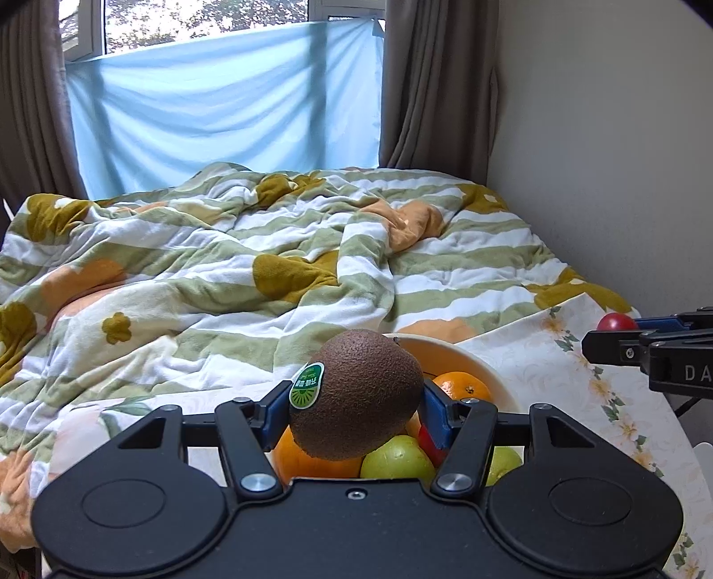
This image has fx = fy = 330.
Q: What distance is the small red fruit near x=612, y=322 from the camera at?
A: 0.144 m
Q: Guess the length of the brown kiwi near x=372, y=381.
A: 0.052 m
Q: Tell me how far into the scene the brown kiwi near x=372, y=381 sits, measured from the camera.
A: 0.114 m
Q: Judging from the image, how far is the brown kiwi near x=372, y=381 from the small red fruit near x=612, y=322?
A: 0.141 m
